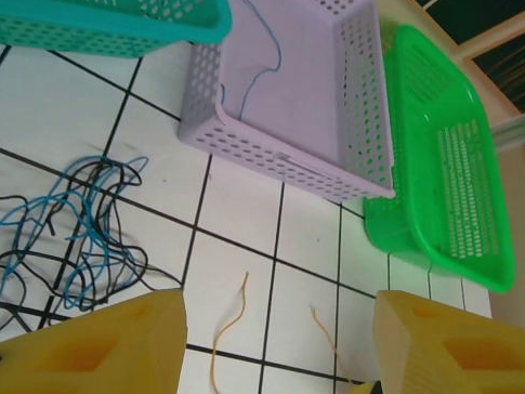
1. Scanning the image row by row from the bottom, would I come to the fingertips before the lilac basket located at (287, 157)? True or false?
true
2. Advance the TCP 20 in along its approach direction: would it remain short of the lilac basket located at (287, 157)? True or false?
false
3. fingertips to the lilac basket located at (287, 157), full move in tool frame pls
right 0.4 in, down 4.4 in and forward 11.6 in
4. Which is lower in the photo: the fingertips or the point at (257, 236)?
the fingertips
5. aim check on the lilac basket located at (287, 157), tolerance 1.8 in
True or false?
false
